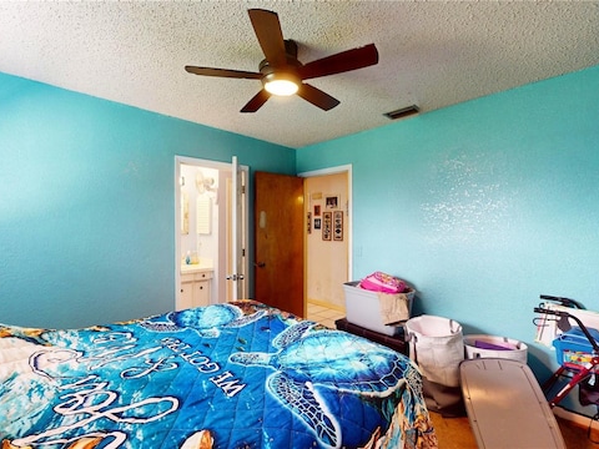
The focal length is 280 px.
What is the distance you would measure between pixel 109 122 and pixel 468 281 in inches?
132

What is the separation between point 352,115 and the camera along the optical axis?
2773 millimetres

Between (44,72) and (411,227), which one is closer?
(44,72)

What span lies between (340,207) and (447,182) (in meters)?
2.28

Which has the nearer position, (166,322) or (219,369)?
(219,369)

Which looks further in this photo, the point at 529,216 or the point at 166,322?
the point at 529,216

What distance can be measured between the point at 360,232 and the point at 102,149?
2.66 metres

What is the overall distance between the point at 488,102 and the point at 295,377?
8.52 feet

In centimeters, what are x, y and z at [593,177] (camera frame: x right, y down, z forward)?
(196, -31, 206)

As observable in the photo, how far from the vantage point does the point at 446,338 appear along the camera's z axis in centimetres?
216

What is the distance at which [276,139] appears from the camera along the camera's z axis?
344 centimetres

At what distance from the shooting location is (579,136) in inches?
82.7

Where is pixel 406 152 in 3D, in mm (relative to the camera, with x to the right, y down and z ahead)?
(1046, -717, 2920)

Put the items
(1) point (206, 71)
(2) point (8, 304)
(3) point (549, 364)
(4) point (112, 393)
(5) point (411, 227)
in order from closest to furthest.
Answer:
(4) point (112, 393), (1) point (206, 71), (2) point (8, 304), (3) point (549, 364), (5) point (411, 227)

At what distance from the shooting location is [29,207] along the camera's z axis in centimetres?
187

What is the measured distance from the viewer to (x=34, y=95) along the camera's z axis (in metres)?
1.89

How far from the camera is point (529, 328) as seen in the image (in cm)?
227

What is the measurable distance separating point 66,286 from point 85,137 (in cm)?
118

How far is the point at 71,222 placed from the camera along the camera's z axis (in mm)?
2066

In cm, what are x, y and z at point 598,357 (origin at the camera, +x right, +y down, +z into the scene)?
(169, 76, 175)

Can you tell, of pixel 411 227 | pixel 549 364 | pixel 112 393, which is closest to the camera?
pixel 112 393

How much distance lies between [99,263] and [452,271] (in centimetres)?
305

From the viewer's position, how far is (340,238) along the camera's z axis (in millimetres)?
4831
